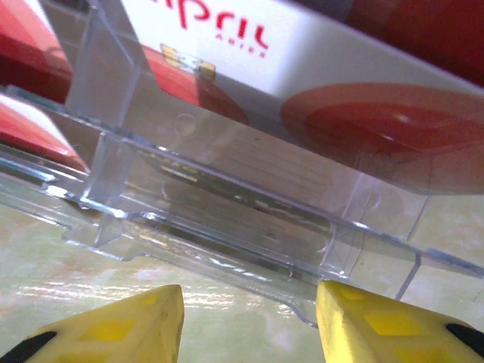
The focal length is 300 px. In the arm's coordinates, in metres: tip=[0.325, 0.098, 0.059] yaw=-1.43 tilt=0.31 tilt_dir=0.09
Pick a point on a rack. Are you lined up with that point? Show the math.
Rack: at (227, 219)
Going straight down, the gripper lands at: (247, 248)
Error right in the image ≈ -0.008 m
Error up in the image ≈ 0.014 m
Image right, in the arm's axes = (cos(yaw), sin(yaw)) = (cos(-1.43), sin(-1.43)) = (0.140, -0.990)
Image up, in the arm's axes = (-sin(yaw), cos(yaw)) = (0.990, 0.140)
Move = error right × image right + error up × image up = -0.008 × (0.140, -0.990) + 0.014 × (0.990, 0.140) = (0.013, 0.010) m
Target = tip + move = (0.325, 0.098) + (0.013, 0.010) = (0.338, 0.108) m
Length of the move = √(0.013² + 0.010²) = 0.016 m
Lined up (within 0.02 m)? 0.016 < 0.02, so yes
